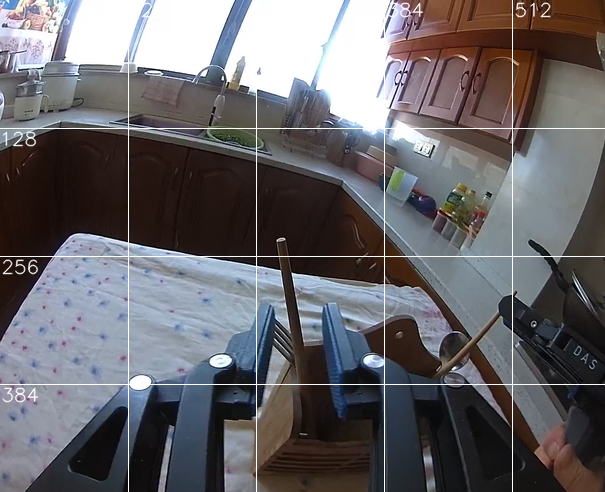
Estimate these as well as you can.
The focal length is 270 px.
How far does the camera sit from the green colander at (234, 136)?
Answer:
1253 millimeters.
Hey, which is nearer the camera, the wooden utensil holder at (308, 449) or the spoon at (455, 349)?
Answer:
The wooden utensil holder.
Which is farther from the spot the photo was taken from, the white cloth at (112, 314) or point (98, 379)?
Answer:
The white cloth at (112, 314).
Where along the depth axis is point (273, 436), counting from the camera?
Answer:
162 millimeters.
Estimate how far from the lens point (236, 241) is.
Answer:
1281 millimeters.
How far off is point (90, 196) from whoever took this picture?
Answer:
980 millimeters.
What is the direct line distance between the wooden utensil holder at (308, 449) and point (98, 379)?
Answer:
228 millimeters.
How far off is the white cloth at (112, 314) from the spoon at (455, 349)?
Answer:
389 millimeters.
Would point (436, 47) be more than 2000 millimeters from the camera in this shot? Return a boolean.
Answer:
False
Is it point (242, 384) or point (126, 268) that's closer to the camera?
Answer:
Point (242, 384).
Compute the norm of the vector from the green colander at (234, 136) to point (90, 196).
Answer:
793 millimeters.
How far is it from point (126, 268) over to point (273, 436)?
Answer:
336 millimeters.
